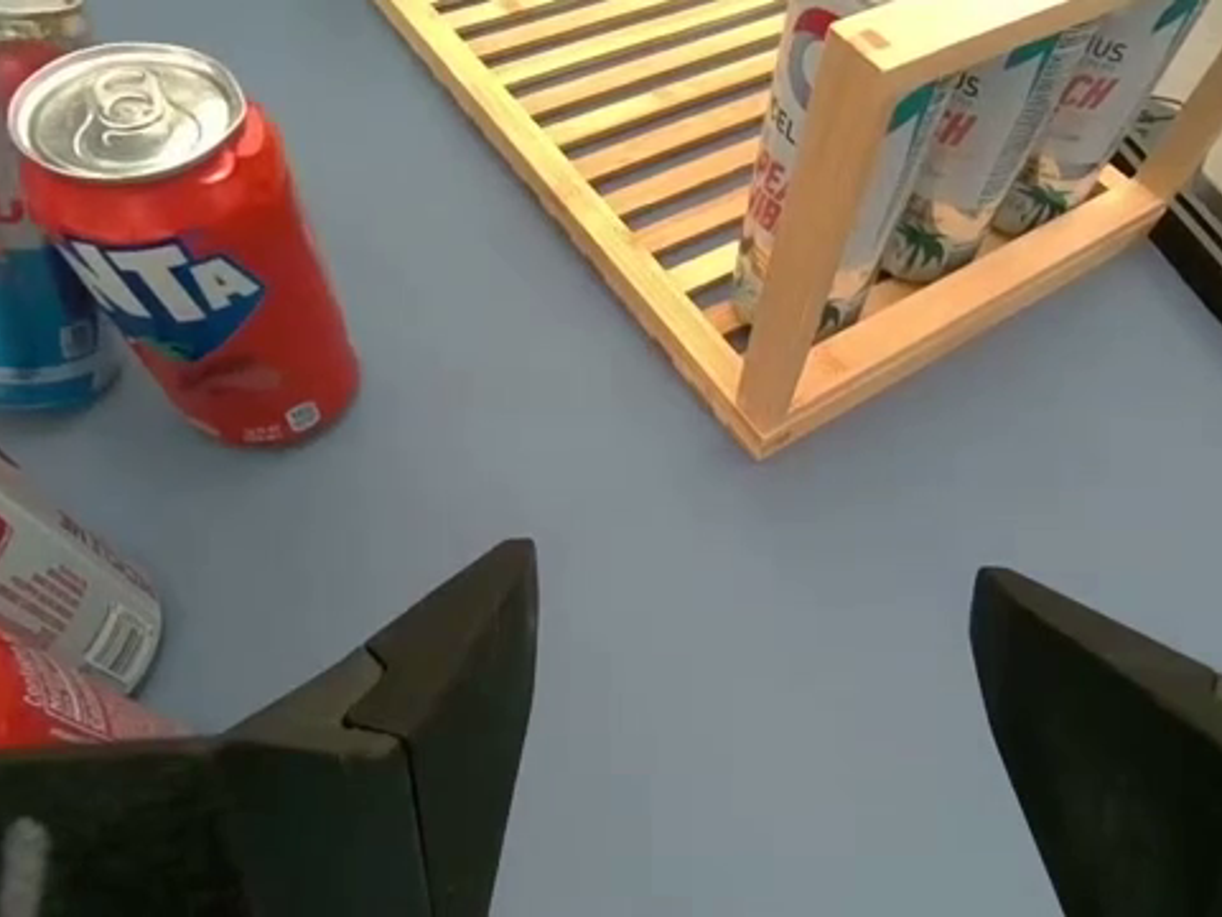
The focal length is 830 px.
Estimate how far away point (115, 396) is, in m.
0.307
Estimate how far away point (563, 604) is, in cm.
28.5
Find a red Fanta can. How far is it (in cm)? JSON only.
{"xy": [159, 169], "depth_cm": 20.3}
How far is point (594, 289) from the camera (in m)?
0.361
